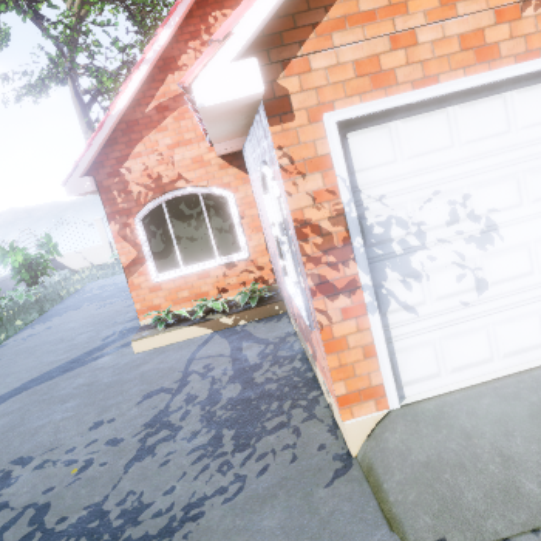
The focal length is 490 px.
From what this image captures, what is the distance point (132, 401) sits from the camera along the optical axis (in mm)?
6976

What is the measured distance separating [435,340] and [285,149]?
2.12m

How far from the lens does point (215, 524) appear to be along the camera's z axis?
3986mm

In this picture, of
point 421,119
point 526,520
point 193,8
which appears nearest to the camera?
point 526,520

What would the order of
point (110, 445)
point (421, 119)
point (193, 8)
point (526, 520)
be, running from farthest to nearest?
point (193, 8) > point (110, 445) > point (421, 119) > point (526, 520)

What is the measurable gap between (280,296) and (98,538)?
19.3 ft

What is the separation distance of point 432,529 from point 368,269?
6.23 ft

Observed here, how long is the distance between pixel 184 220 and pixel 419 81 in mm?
6662

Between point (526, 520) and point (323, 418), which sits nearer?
point (526, 520)

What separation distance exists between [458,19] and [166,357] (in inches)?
262

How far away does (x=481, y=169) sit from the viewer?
13.6 feet

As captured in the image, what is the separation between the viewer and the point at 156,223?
32.2 ft

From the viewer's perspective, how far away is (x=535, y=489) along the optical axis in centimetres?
336

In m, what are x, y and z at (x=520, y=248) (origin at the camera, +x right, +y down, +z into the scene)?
(2.17, -0.20, 4.28)

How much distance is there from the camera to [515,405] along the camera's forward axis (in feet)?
13.1

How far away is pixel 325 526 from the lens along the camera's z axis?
3.65m

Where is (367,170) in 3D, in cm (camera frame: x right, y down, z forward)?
(80, -83, 406)

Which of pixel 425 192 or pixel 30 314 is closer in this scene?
pixel 425 192

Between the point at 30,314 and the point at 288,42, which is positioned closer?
the point at 288,42

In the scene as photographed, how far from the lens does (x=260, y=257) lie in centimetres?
1006

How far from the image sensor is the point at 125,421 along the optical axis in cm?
637

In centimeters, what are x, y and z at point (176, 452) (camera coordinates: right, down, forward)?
(-99, 191, 527)

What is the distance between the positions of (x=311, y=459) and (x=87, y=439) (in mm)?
3106
